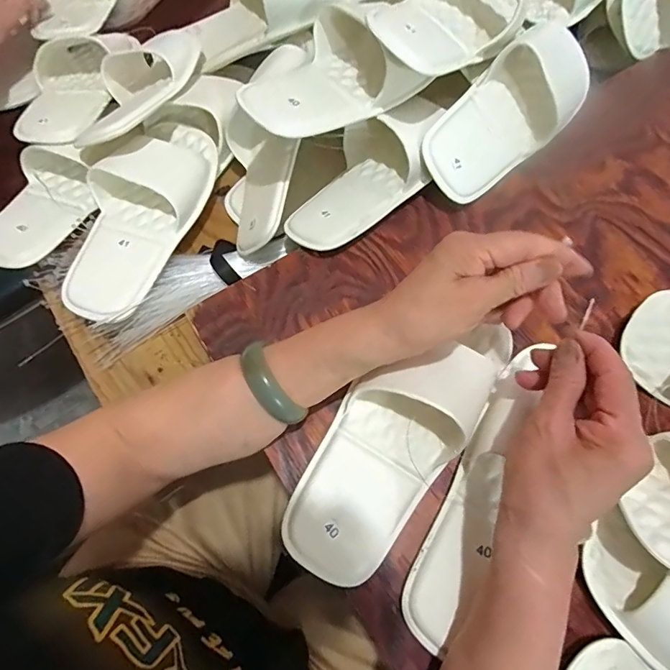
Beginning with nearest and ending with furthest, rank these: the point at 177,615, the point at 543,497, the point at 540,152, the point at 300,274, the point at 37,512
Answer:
the point at 543,497
the point at 37,512
the point at 177,615
the point at 300,274
the point at 540,152

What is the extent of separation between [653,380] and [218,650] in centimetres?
38.6

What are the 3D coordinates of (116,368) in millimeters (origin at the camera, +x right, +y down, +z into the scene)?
(-207, 32, 422)

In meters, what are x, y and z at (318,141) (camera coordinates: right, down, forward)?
(-0.016, -0.189, 0.436)

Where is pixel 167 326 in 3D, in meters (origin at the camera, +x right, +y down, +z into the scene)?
(-0.163, -0.008, 0.433)

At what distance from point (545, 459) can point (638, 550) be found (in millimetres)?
141

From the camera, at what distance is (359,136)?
451 millimetres

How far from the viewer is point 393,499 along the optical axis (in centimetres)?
32.4

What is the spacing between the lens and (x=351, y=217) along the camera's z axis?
16.09 inches

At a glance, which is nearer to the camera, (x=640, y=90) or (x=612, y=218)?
(x=612, y=218)

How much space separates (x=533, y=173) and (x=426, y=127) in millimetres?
118

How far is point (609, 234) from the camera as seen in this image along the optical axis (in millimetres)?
421

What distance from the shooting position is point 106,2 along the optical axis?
1.905ft

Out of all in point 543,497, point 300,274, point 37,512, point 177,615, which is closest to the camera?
point 543,497

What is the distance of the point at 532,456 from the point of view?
245mm

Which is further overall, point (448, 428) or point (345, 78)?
point (345, 78)

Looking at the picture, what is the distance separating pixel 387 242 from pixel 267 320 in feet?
0.441

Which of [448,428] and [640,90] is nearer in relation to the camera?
[448,428]

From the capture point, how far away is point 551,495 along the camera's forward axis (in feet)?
0.773

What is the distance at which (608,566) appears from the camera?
0.306 metres

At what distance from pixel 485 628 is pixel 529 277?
8.16 inches

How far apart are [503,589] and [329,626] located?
0.289 meters

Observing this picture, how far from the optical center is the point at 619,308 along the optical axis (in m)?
0.393
